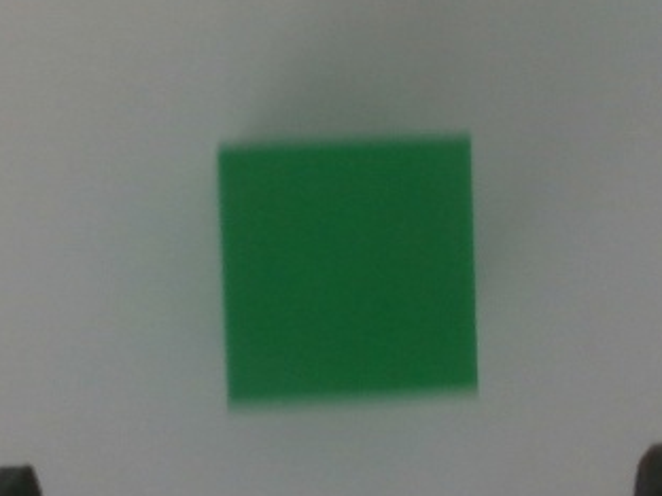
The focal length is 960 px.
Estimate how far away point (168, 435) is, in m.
0.23
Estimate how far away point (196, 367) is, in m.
0.23
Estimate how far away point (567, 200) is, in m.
0.24
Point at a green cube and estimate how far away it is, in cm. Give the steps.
Position in the image: (344, 213)
Edge pixels: (343, 144), (354, 396)
Apparent size = sqrt((354 - 343)^2 + (396 - 144)^2) = 252 px
Actual size ≈ 5.0 cm
Depth = focal length * actual size / apparent size = 960 * 5.0 / 252 = 19.0 cm
